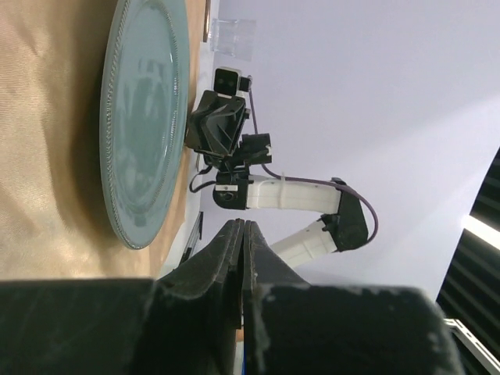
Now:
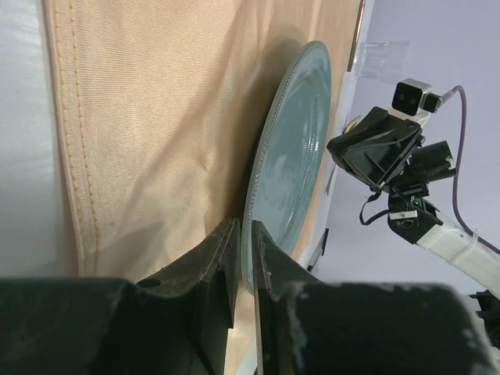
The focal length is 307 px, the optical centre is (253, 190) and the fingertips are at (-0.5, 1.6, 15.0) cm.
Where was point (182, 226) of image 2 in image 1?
[7, 126]
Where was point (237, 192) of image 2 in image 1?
[88, 112]
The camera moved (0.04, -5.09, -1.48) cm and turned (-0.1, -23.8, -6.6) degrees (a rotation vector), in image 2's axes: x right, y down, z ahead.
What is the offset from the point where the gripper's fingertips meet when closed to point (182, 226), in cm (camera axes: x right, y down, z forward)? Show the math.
Match in image 1: (7, 126)
Lens distortion: small
With the camera's turn undone = (7, 126) rotated by (0.1, 23.8, 6.6) degrees = (178, 121)
Shift in y = 121 − 226 = -105 px
Pixels from centre = 121 − 190 = -69 px
Depth = (focal length × move down − pixels from centre × move ahead) ÷ shift = (307 × (-5.09) − (-69) × (-1.48)) ÷ (-105) = (-1562.63 − 102.12) ÷ (-105) = -1664.75 ÷ (-105) = 15.9 cm
Right of the camera = (x − centre x) × depth ÷ focal length = (182 − 253) × 15.9 ÷ 307 = -3.7 cm
Down from the camera = (y − centre y) × depth ÷ focal length = (226 − 190) × 15.9 ÷ 307 = 1.9 cm
Offset = (right, down, depth) − fingertips = (-3.7, 1.9, 15.9) − (-0.5, 1.6, 15.0) = (-3.2, 0.3, 0.9) cm
Between the fingers? maybe
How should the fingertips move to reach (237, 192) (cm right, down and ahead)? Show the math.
Match in image 1: (88, 112)
Lens distortion: small
With the camera's turn undone = (88, 112) rotated by (0.1, 23.8, 6.6) degrees = (237, 111)
Shift in y = 111 − 192 = -81 px
Pixels from centre = 111 − 190 = -79 px
Depth = (focal length × move down − pixels from centre × move ahead) ÷ shift = (307 × (-5.09) − (-79) × (-1.48)) ÷ (-81) = (-1562.63 − 116.92) ÷ (-81) = -1679.55 ÷ (-81) = 20.7 cm
Right of the camera = (x − centre x) × depth ÷ focal length = (237 − 253) × 20.7 ÷ 307 = -1.1 cm
Down from the camera = (y − centre y) × depth ÷ focal length = (192 − 190) × 20.7 ÷ 307 = 0.1 cm
Offset = (right, down, depth) − fingertips = (-1.1, 0.1, 20.7) − (-0.5, 1.6, 15.0) = (-0.6, -1.5, 5.7) cm
Between the fingers? no
